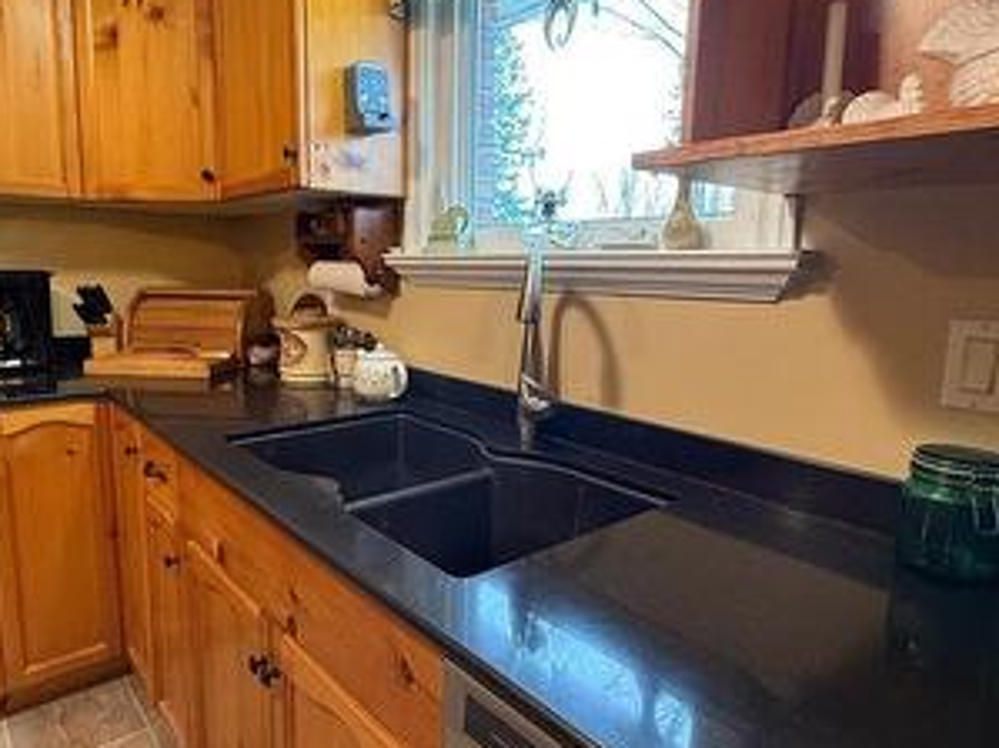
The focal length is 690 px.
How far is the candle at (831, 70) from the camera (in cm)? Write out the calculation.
Opposite edges: (840, 0), (828, 126)
Real size: about 15.8 cm
Apparent size = sqrt((840 - 828)^2 + (126 - 0)^2) = 127 px
Distance from the camera = focal length * real size / apparent size = 690 * 15.8 / 127 = 85.8 cm
